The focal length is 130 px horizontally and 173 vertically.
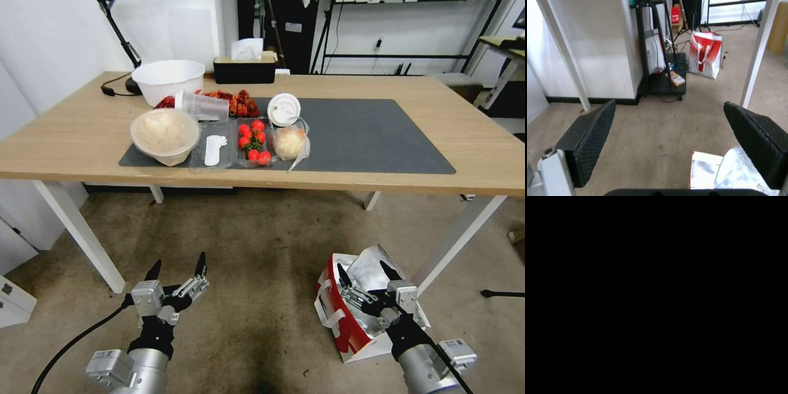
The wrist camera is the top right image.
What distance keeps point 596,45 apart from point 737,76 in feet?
4.12

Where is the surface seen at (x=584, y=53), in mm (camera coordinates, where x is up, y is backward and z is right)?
(253, -964, -536)

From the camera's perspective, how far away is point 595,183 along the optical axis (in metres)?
0.68

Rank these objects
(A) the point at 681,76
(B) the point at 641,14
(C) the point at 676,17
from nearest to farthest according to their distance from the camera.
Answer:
(B) the point at 641,14 < (A) the point at 681,76 < (C) the point at 676,17

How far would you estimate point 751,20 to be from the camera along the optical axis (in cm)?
241.9

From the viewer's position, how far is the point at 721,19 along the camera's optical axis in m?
2.51

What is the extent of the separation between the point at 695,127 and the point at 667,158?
0.854 ft

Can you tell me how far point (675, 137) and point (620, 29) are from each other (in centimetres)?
62.9

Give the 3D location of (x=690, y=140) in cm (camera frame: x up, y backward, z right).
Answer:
(-19.0, -80.5, 20.1)

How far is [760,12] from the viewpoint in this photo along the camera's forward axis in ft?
7.66

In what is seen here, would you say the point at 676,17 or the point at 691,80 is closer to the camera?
the point at 691,80

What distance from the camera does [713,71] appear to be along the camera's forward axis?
4.023ft

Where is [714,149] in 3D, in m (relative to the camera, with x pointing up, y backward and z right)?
(-0.216, -0.744, 0.328)

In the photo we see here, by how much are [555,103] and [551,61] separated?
0.34 m

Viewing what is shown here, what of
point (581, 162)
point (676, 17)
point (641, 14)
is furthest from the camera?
point (676, 17)

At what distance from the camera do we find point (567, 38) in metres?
0.93

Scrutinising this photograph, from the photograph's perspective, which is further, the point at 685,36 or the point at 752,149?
the point at 685,36

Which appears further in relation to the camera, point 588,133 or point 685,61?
point 685,61

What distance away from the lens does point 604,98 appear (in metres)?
1.12

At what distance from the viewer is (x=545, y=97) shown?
1.23 m

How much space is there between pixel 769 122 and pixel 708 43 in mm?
1198

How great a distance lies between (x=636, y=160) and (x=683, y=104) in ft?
1.63

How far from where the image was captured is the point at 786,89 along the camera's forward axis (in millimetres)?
1038
